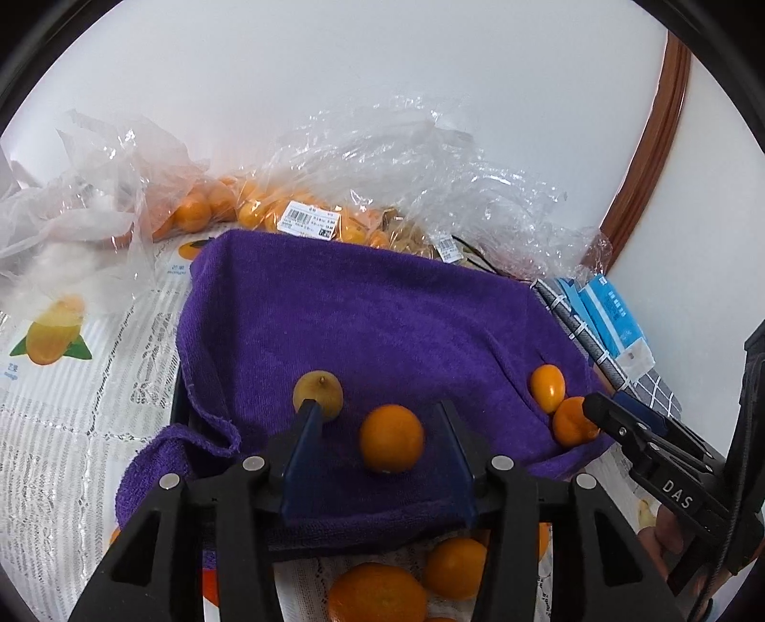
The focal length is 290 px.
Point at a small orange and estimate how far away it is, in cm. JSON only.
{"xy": [392, 438], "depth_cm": 11.9}
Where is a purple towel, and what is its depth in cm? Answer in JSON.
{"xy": [364, 311], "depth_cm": 23.2}
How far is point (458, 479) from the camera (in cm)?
8.0
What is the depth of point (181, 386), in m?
0.106
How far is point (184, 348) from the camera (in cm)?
11.5
